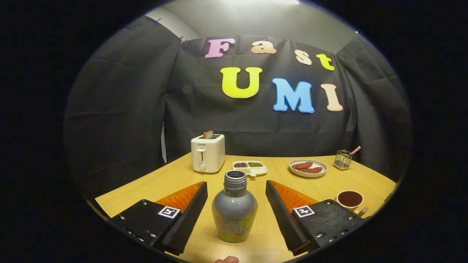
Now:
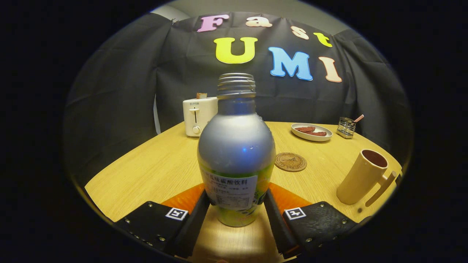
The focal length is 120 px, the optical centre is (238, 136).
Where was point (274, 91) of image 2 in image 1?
[276, 126]
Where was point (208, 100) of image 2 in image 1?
[214, 141]
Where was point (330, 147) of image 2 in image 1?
[323, 182]
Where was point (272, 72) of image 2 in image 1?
[275, 107]
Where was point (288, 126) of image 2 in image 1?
[287, 163]
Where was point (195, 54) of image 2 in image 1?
[203, 85]
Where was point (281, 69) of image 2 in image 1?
[284, 103]
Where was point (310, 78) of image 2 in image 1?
[312, 110]
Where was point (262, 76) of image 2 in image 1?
[265, 111]
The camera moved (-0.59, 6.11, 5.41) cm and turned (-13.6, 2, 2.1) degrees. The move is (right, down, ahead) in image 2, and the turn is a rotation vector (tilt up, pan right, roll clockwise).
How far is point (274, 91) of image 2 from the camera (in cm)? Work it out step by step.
In image 1: (276, 126)
Lens distortion: too large to triangulate
Depth by eye ≈ 67.5 cm
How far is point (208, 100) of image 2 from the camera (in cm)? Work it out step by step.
In image 1: (214, 141)
Lens distortion: too large to triangulate
Depth by eye ≈ 37.1 cm
